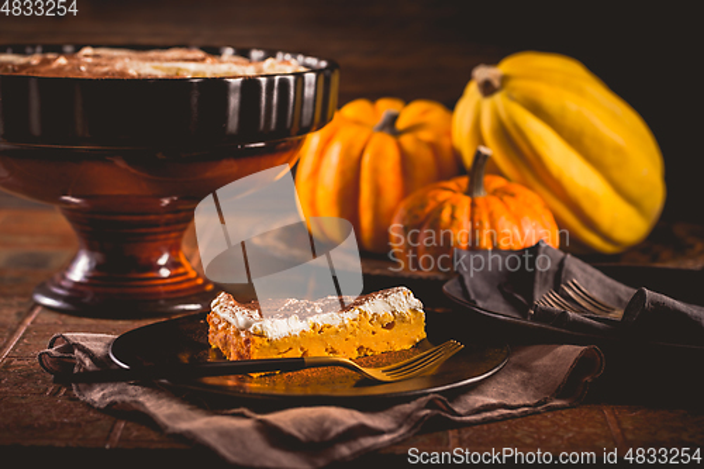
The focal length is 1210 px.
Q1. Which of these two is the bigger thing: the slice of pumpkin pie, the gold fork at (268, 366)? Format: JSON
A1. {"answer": "gold fork"}

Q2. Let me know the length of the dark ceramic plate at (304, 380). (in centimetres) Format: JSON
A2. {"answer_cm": 18.5}

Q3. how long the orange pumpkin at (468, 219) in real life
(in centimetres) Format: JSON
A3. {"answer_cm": 10.5}

